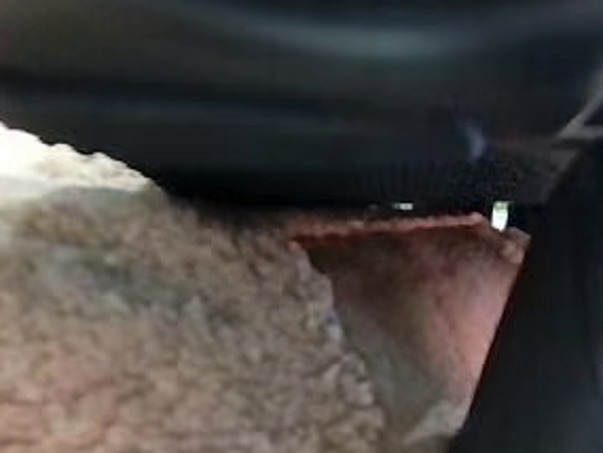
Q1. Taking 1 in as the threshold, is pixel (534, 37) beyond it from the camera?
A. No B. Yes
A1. B.

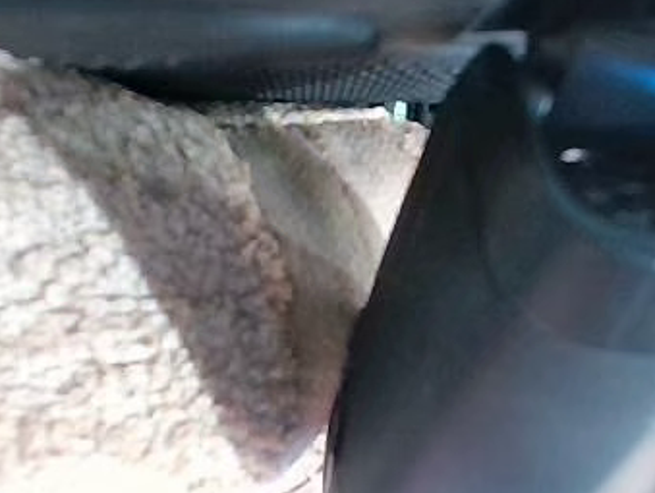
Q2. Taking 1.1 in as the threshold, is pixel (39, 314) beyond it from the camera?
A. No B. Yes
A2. B.

